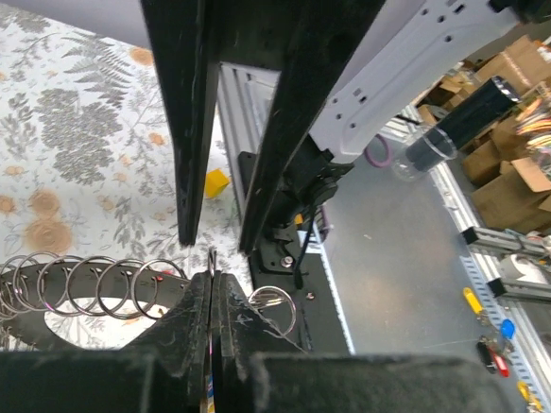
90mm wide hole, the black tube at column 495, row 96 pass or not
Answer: Yes.
